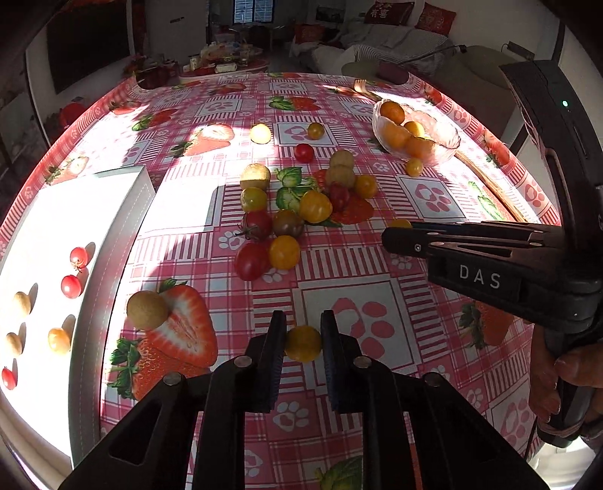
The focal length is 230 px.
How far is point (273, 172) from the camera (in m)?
0.212
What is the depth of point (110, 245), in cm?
12.2
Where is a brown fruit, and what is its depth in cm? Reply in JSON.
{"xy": [147, 310], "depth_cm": 11.0}
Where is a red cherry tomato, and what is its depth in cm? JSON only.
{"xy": [304, 152], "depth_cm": 21.3}
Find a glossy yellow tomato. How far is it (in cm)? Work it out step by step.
Pixel: (254, 199)
Edges: (240, 201), (267, 197)
Apparent span = √((267 - 240)² + (201 - 197)²) = 27 px
Real span ≈ 2.1 cm
Depth = focal length · real span / apparent span = 230 · 2.1 / 27 = 17.9 cm
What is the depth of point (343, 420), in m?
0.105
